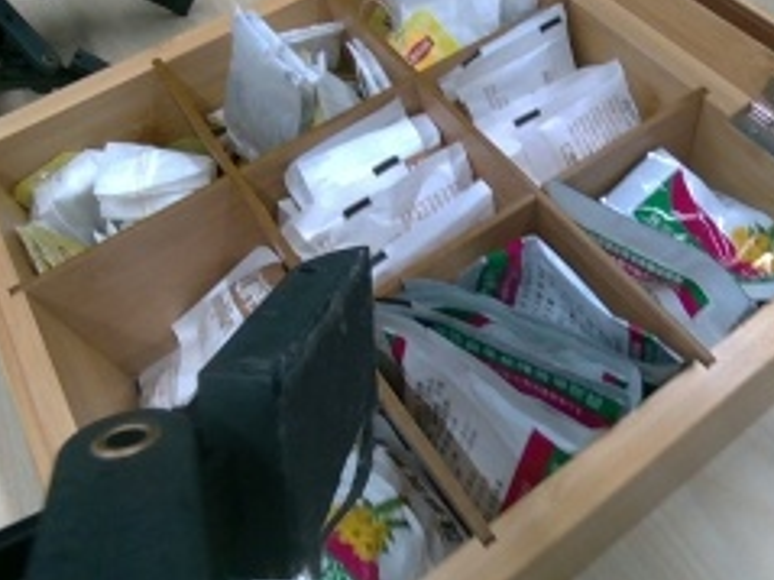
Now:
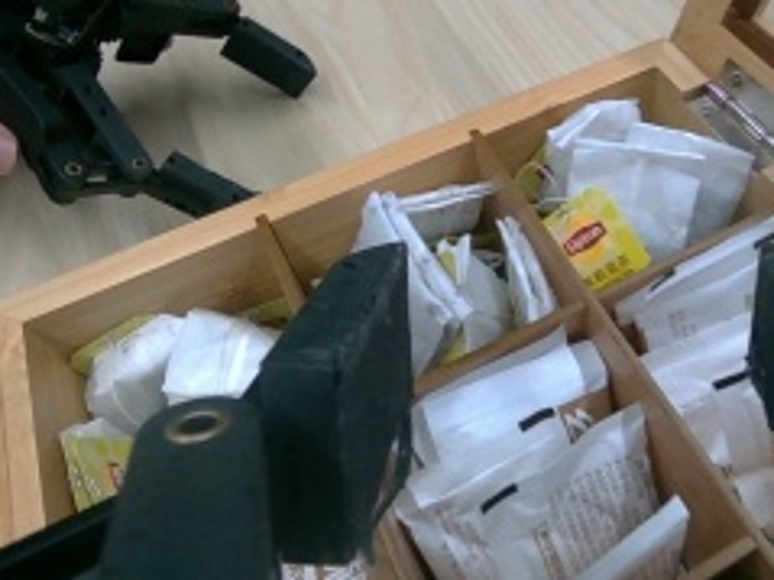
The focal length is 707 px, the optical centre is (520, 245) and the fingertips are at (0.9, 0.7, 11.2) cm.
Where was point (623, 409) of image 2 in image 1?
[449, 146]
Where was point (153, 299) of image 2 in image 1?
[77, 136]
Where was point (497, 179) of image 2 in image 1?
[346, 19]
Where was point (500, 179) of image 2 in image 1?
[349, 18]
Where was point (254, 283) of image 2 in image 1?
[160, 124]
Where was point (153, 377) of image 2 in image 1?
[85, 195]
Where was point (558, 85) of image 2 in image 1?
out of view
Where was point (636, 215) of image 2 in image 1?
[457, 30]
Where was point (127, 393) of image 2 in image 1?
[66, 209]
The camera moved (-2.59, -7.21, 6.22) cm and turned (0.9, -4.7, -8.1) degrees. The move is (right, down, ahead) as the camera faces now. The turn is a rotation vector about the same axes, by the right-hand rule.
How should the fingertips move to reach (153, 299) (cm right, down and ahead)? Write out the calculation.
Same point in image 1: (77, 136)
Lens distortion: small
With the camera's turn undone = (77, 136) rotated by (-0.9, 4.7, 8.1) degrees = (173, 98)
Parallax in y = 98 − 299 = -201 px
Pixels from centre = 98 − 245 = -147 px
Depth = (focal length × move down − pixels from centre × move ahead) ÷ parallax = (707 × (-7.21) − (-147) × 6.22) ÷ (-201) = (-5097.47 − (-914.34)) ÷ (-201) = -4183.13 ÷ (-201) = 20.8 cm
Right of the camera = (x − centre x) × depth ÷ focal length = (153 − 520) × 20.8 ÷ 707 = -10.8 cm
Down from the camera = (y − centre y) × depth ÷ focal length = (299 − 245) × 20.8 ÷ 707 = 1.6 cm
From the fingertips = (right, down, depth) − fingertips = (-10.8, 1.6, 20.8) − (0.9, 0.7, 11.2) = (-11.7, 0.9, 9.6) cm
Between the fingers? no
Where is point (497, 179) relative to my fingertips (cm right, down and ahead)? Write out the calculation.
Same point in image 1: (346, 19)
Lens distortion: small
With the camera's turn undone = (346, 19) rotated by (-0.9, 4.7, 8.1) degrees = (439, 17)
Parallax in y = 17 − 179 = -162 px
Pixels from centre = 17 − 245 = -228 px
Depth = (focal length × move down − pixels from centre × move ahead) ÷ parallax = (707 × (-7.21) − (-228) × 6.22) ÷ (-162) = (-5097.47 − (-1418.16)) ÷ (-162) = -3679.31 ÷ (-162) = 22.7 cm
Right of the camera = (x − centre x) × depth ÷ focal length = (497 − 520) × 22.7 ÷ 707 = -0.7 cm
Down from the camera = (y − centre y) × depth ÷ focal length = (179 − 245) × 22.7 ÷ 707 = -2.1 cm
From the fingertips = (right, down, depth) − fingertips = (-0.7, -2.1, 22.7) − (0.9, 0.7, 11.2) = (-1.6, -2.8, 11.5) cm
Between the fingers? no
